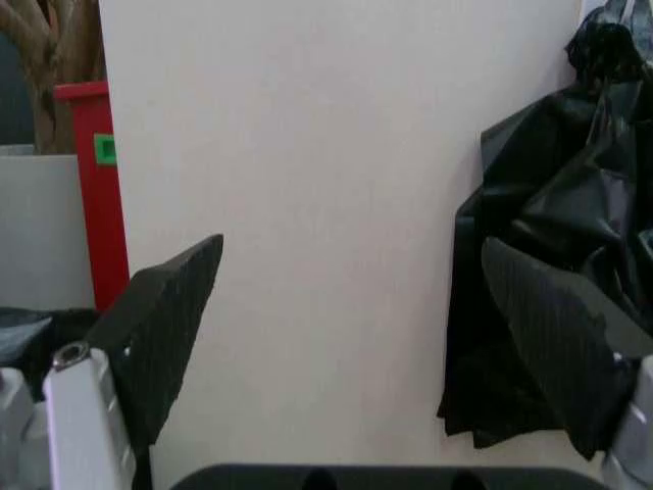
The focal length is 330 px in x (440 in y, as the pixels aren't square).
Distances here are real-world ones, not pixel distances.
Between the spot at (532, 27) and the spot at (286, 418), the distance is 49 cm.
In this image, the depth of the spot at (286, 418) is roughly 49 cm.
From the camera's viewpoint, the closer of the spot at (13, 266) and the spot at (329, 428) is the spot at (329, 428).
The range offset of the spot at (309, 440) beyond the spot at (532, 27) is 12 cm.
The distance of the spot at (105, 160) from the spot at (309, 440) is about 50 cm.
